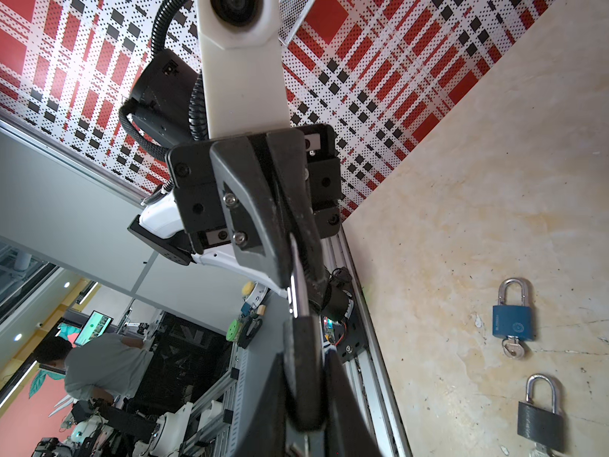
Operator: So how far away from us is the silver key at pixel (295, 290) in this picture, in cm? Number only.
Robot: 8.5
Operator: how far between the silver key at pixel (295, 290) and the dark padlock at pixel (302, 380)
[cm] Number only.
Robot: 2.4
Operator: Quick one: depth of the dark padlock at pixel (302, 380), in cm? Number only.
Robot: 7.4
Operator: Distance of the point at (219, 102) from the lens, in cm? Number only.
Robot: 13.7
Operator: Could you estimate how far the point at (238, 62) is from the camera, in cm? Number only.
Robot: 12.7
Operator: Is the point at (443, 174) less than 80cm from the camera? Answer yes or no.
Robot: yes
